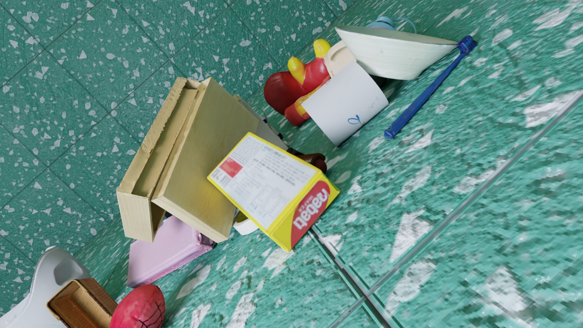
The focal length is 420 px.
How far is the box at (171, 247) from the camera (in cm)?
74.6
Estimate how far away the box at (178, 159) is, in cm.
65.9
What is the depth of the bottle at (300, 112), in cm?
90.0
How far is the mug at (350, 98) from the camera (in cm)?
63.1
